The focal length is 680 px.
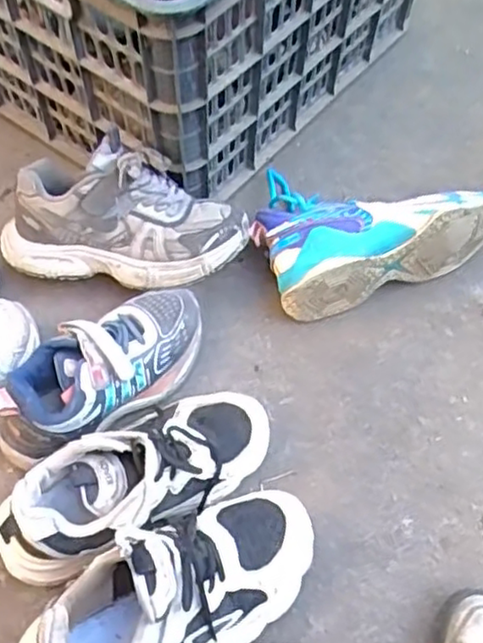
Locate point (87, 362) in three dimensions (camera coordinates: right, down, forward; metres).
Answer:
(-0.135, 0.036, 0.595)

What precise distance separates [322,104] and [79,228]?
1.225 feet

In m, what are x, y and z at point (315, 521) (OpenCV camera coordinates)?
(0.065, 0.177, 0.597)

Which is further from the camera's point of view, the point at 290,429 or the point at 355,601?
the point at 290,429

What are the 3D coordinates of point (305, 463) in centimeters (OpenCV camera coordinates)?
(5.9, 13.1, 62.5)

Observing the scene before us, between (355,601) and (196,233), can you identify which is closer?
(355,601)

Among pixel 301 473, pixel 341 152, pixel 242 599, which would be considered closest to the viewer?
pixel 242 599

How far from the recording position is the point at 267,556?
52.6 cm

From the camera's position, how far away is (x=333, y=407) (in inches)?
25.65

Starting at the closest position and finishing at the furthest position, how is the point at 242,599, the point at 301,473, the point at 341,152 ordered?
1. the point at 242,599
2. the point at 301,473
3. the point at 341,152

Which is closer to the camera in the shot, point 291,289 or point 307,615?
point 307,615

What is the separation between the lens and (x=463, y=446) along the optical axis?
631 millimetres

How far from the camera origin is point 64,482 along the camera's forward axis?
22.59 inches

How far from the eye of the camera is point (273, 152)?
82.2cm

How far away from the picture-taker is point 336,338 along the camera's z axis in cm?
69.2

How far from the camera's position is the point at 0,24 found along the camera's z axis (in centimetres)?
71.9

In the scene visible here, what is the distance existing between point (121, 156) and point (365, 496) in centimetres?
38.6

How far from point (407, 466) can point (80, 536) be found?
29.6 centimetres

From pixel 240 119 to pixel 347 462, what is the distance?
0.366 m

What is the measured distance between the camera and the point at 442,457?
2.053ft

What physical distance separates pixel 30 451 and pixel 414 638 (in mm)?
357

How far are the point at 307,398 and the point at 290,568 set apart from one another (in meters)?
0.172

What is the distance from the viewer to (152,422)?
58.9cm
